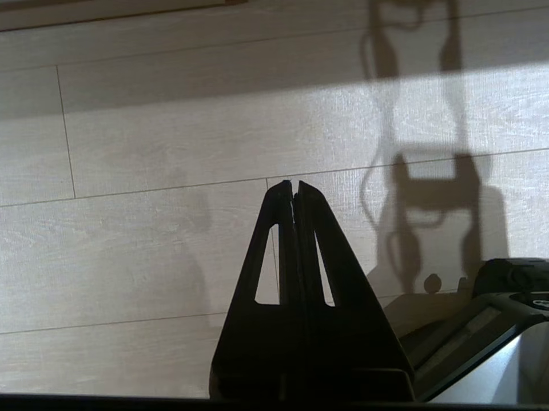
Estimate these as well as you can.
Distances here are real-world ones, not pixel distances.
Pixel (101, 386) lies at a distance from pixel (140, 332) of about 4.4 inches.
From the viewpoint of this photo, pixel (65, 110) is 21.0 inches away.
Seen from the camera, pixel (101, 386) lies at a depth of 22.4 inches.
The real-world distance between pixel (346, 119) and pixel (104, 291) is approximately 17.5 inches.
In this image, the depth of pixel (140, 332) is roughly 22.2 inches.
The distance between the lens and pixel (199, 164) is 21.4 inches.
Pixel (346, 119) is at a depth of 21.3 inches.
